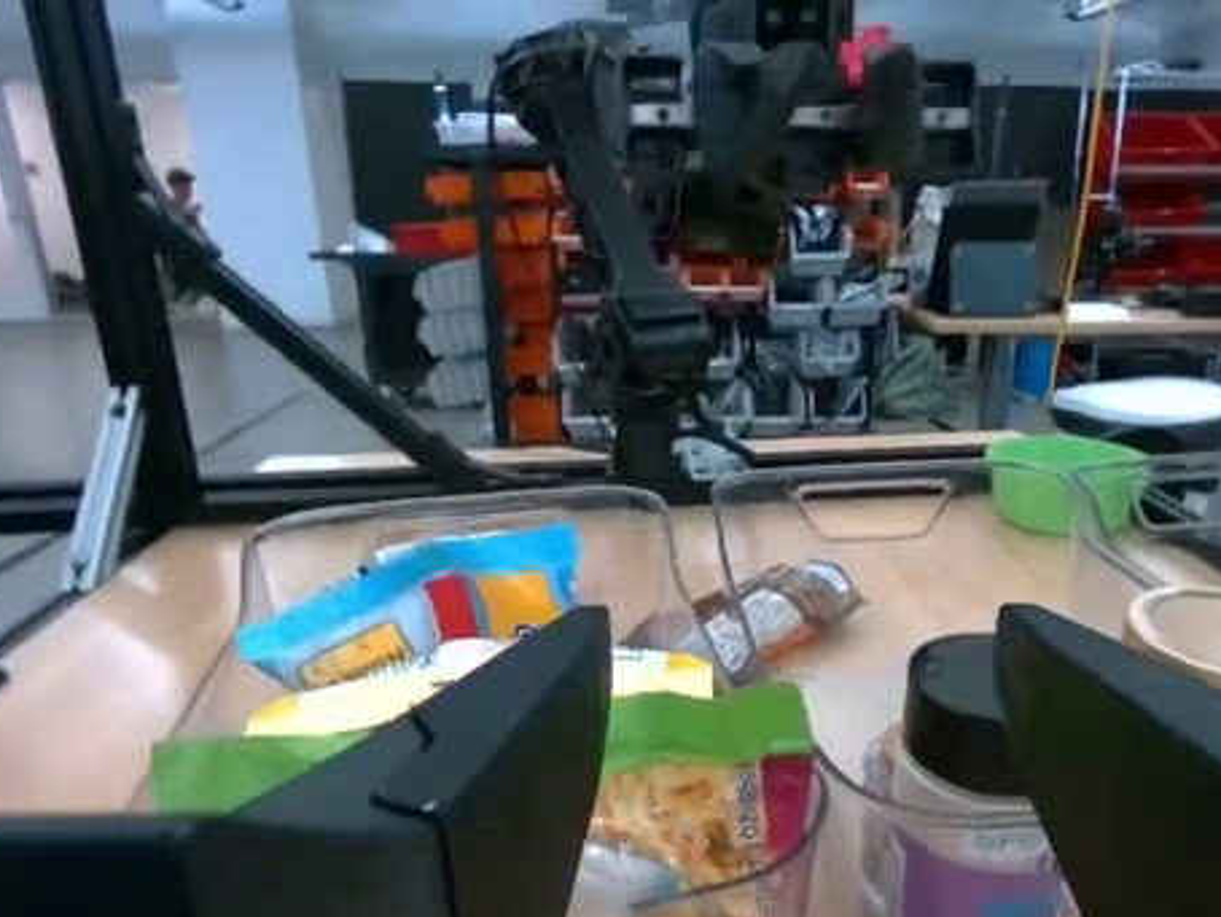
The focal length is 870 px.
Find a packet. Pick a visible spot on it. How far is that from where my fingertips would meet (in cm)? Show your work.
Where the fingertips would meet: at (801, 635), depth: about 10.9 cm
Packet: at (471, 587), depth: about 30.2 cm
Ahead = object depth - fingertip depth = 30.2 - 10.9 = 19.3 cm
Right of the fingertips: about -9.6 cm
Down from the fingertips: about 1.6 cm
Total distance = sqrt(ahead^2 + right^2 + down^2) = sqrt(19.3^2 + (-9.6)^2 + 1.6^2) = 21.6 cm
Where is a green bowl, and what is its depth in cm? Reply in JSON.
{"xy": [1031, 466], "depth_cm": 61.1}
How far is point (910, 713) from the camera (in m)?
0.22
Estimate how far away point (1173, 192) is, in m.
4.41
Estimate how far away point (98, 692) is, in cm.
43.2
